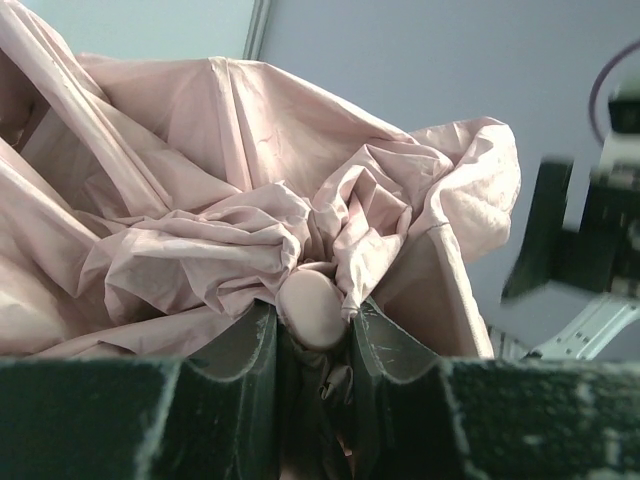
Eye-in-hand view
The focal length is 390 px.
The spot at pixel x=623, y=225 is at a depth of 26.8 cm.
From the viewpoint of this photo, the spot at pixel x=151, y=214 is 17.1 cm away.
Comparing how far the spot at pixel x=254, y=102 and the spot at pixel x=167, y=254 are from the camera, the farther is the spot at pixel x=254, y=102.
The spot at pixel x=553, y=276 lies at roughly 30.8 cm from the camera.
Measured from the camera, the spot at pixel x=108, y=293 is 15.4 cm away.
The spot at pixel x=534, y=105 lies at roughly 68.5 cm from the camera.
